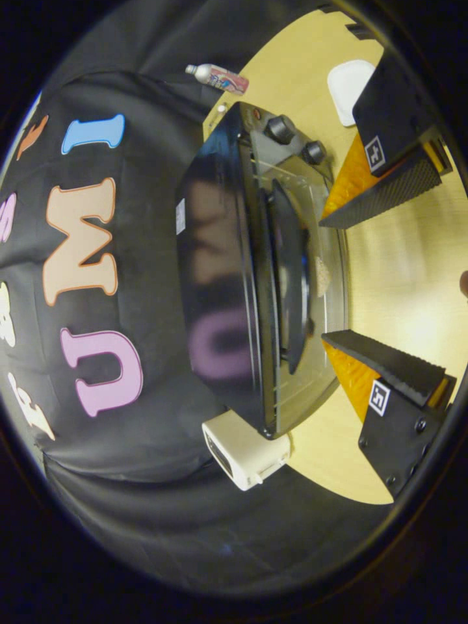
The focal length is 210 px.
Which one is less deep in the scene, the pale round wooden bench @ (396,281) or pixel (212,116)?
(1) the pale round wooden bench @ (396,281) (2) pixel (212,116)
(1)
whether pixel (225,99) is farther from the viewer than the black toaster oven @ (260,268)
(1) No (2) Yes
(2)
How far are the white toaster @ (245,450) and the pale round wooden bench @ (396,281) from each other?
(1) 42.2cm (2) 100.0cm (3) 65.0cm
(1)
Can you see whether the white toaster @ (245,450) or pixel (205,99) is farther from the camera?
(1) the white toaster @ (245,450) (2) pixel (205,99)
(2)
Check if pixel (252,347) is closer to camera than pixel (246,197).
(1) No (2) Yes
(1)
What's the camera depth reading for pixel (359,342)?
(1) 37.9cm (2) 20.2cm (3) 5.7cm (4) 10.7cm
(4)
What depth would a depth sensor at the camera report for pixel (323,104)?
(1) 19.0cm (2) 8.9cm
(1)
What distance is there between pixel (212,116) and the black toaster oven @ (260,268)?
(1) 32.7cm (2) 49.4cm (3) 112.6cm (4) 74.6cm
(4)
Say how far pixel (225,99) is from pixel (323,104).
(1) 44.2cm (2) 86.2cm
(1)
